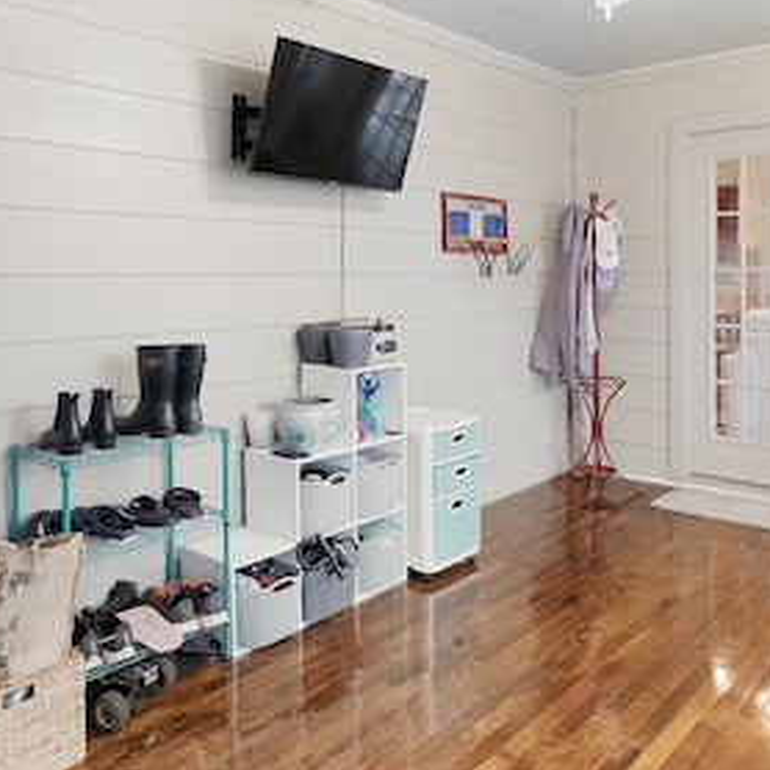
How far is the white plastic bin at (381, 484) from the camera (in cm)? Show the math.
Edges: (377, 451), (377, 516)
Physical span ≈ 27.3 cm
Span in the image = 516 − 451 = 65 px
Focal length ≈ 810 px
Distance from the camera = focal length × physical span ÷ span in the image = 810 × 27.3 ÷ 65 = 340.2 cm
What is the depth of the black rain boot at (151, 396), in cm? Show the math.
Edges: (150, 344), (146, 436)
Physical span ≈ 29.6 cm
Span in the image = √((150 − 146)² + (436 − 344)²) = 92 px
Distance from the camera = focal length × physical span ÷ span in the image = 810 × 29.6 ÷ 92 = 260.6 cm
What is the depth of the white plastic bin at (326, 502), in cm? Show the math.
Edges: (324, 468), (324, 535)
Physical span ≈ 25.8 cm
Span in the image = 535 − 468 = 67 px
Distance from the camera = focal length × physical span ÷ span in the image = 810 × 25.8 ÷ 67 = 311.9 cm
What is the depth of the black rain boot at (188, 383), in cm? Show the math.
Edges: (193, 343), (186, 434)
Physical span ≈ 30.3 cm
Span in the image = √((193 − 186)² + (434 − 343)²) = 91 px
Distance from the camera = focal length × physical span ÷ span in the image = 810 × 30.3 ÷ 91 = 269.7 cm
